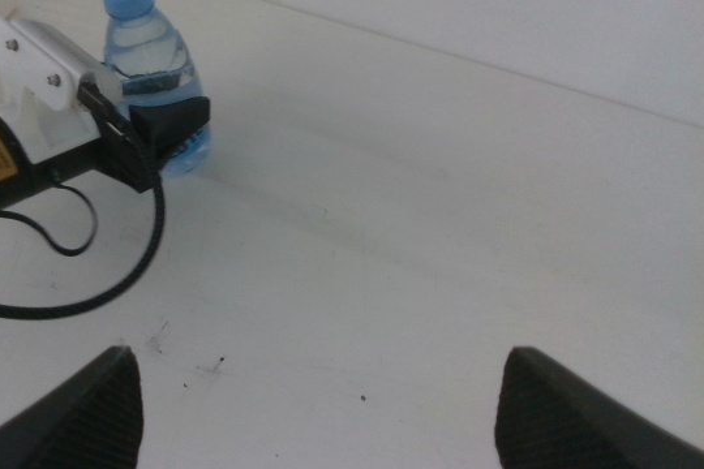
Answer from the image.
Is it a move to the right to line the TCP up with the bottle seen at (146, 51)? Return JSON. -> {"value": false}
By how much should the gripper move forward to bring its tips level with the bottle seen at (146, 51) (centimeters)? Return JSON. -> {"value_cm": 31.5}
